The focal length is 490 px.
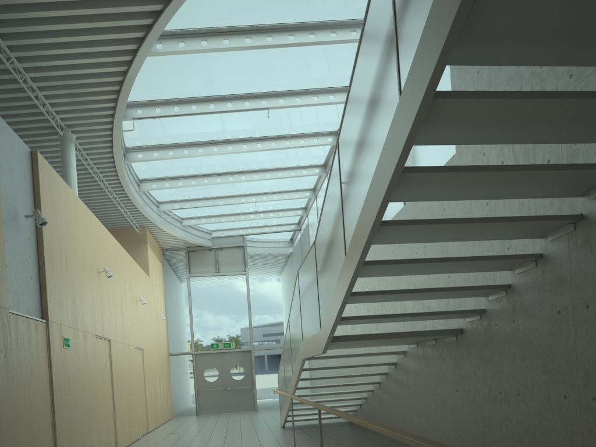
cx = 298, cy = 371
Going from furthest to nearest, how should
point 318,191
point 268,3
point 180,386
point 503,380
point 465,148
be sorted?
point 180,386
point 318,191
point 268,3
point 465,148
point 503,380

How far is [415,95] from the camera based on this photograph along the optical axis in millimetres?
2350

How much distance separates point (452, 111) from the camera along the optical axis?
2484mm

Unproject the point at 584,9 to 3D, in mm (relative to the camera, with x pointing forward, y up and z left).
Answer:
(2036, 1493, -1180)

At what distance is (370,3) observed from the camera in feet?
9.80

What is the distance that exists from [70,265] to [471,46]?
6.13m

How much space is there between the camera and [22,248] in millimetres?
5533

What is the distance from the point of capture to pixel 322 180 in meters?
12.7

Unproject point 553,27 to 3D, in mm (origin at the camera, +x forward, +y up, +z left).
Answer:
(2139, 1487, -1106)

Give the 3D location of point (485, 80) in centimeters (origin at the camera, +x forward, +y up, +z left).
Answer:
(464, 274, -176)

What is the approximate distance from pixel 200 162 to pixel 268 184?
2.40 m

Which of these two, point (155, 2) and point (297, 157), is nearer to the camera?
point (155, 2)

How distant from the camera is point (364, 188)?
11.1 ft

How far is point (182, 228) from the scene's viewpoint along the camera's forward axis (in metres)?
15.0

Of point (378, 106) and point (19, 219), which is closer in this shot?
point (378, 106)

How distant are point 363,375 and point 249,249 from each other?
399 inches

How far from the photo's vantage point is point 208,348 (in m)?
16.8

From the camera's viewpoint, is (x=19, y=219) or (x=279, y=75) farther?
(x=279, y=75)

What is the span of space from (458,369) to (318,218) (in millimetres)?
9278

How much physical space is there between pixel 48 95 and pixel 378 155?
6.09 metres

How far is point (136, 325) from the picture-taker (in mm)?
11325

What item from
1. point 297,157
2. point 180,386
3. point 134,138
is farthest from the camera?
point 180,386

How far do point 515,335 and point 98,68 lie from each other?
20.0ft
